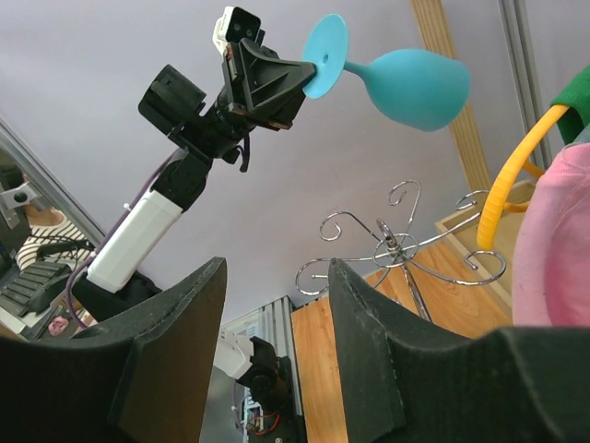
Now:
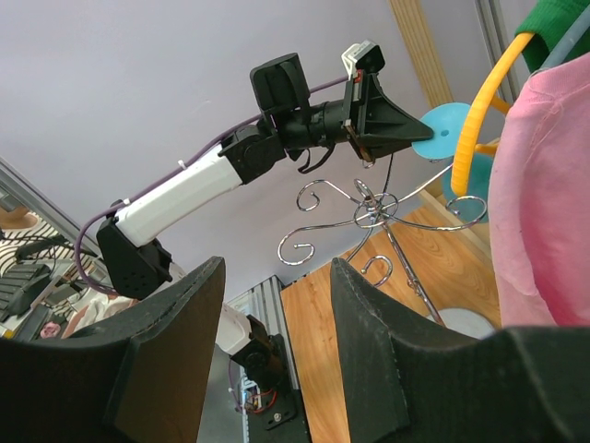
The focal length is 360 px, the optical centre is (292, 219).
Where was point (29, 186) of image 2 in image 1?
[61, 189]
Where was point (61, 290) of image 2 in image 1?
hidden
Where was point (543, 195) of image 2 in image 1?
[568, 259]
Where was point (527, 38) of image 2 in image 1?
[562, 110]
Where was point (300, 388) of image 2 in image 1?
[304, 414]
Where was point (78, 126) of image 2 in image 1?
[114, 136]
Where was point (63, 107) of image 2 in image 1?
[102, 117]
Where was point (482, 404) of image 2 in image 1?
on the gripper
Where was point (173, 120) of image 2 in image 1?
hidden
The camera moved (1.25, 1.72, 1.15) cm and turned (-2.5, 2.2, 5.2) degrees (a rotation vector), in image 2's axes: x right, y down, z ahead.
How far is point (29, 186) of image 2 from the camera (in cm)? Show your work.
In image 1: (61, 189)
Lens distortion: small
Without the rotation = (61, 189) rotated by (2.5, -2.2, -5.2) degrees = (38, 195)
Parallax in x = 38 - 29 = 9 px, too small to triangulate
Depth ~ 77.1 cm
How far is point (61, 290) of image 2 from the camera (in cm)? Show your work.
In image 1: hidden, so can't triangulate
Depth ~ 84.0 cm
